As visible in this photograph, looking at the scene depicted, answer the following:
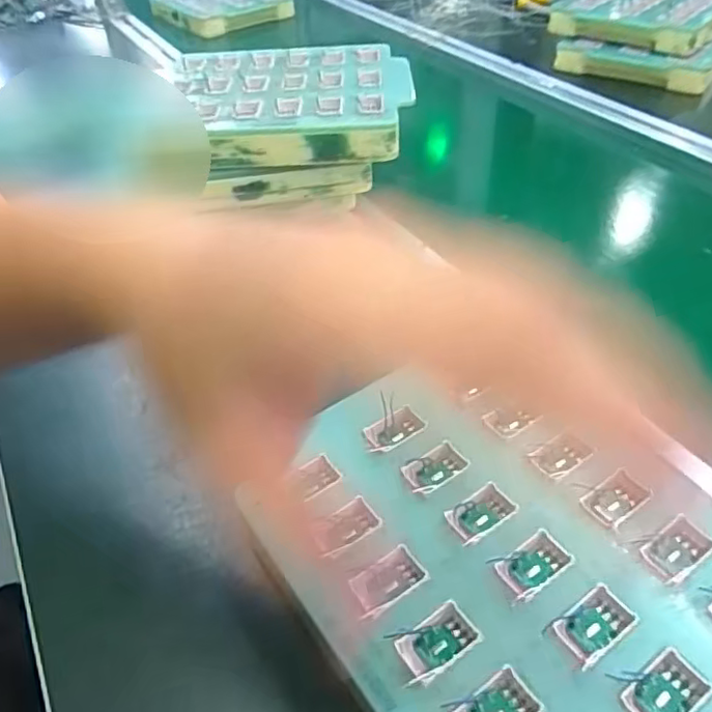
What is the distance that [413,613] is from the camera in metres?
0.254

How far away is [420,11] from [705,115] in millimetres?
519

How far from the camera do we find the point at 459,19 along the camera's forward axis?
946 mm

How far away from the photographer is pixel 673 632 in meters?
0.245

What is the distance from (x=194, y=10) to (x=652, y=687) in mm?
1118

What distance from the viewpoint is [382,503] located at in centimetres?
29.5

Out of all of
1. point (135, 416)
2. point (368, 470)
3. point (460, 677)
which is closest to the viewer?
point (460, 677)

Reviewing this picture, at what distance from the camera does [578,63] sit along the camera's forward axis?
0.752 metres

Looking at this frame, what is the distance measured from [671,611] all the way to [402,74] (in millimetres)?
471

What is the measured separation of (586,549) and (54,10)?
1.186 m

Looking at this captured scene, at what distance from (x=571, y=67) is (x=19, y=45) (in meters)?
0.879

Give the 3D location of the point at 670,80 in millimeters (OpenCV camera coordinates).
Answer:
(356, -312, 702)

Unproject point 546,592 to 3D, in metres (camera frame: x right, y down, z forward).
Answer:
(0.080, 0.099, 0.259)

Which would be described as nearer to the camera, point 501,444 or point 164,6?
point 501,444

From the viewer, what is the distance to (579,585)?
261 mm

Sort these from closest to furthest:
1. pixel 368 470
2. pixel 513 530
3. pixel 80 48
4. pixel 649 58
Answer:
pixel 513 530
pixel 368 470
pixel 649 58
pixel 80 48

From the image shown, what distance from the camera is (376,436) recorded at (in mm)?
334

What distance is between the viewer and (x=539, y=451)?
310mm

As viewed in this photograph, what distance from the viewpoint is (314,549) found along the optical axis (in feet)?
0.925

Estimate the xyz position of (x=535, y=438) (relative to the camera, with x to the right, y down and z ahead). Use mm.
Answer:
(91, 42, 315)

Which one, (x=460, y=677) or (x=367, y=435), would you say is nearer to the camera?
(x=460, y=677)

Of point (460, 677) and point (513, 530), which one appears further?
point (513, 530)

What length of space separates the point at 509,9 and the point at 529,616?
0.954m
